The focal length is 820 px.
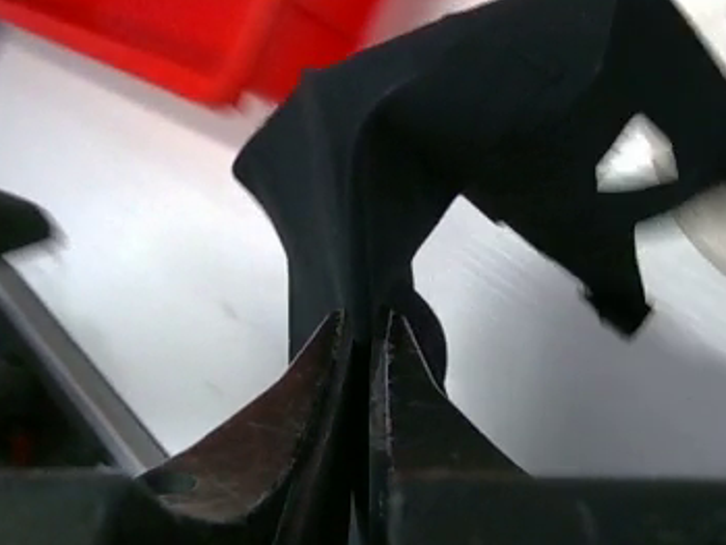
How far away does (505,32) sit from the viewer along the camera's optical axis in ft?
0.48

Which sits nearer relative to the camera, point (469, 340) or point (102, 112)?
point (469, 340)

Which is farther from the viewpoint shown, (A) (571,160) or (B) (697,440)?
(B) (697,440)

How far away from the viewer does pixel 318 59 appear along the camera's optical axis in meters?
0.38

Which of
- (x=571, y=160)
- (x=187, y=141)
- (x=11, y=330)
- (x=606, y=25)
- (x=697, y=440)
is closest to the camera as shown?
(x=606, y=25)

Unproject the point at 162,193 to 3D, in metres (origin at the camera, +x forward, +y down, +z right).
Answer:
(0.497, -0.048, -0.121)

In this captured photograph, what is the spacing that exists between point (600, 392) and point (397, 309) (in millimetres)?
178

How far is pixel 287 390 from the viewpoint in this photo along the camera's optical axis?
10.4 centimetres

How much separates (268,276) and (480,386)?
13.8 cm

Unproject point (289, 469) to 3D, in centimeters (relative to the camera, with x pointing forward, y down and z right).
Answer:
(8.0, 1.9, -0.7)

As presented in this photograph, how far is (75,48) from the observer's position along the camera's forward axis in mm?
437

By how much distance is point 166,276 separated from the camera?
478mm

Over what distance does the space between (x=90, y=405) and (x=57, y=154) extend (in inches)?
7.89

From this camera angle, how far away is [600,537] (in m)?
0.03

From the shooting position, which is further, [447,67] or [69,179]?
[69,179]

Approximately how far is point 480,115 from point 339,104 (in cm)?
2.6

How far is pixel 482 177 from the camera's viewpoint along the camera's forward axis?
0.17 m

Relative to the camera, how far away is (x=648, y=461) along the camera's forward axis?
0.29 meters

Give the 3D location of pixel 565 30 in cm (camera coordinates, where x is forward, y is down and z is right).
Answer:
(14.5, -4.4, 3.7)

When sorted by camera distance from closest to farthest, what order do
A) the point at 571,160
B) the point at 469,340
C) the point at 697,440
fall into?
1. the point at 571,160
2. the point at 697,440
3. the point at 469,340

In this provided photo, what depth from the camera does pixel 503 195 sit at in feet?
0.57

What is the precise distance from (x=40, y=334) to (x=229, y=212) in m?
0.17

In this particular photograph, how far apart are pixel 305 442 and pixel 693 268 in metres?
0.23
